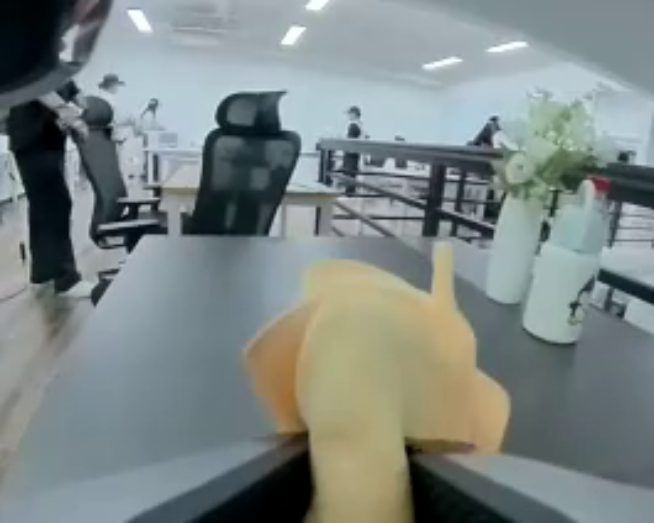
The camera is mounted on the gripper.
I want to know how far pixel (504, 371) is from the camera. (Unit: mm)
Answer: 391 millimeters
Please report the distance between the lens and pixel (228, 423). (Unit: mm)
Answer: 299 millimeters
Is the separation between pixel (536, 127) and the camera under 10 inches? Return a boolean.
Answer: False
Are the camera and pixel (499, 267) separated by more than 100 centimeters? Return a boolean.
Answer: False
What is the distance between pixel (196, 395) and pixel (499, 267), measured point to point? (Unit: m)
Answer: 0.482 meters
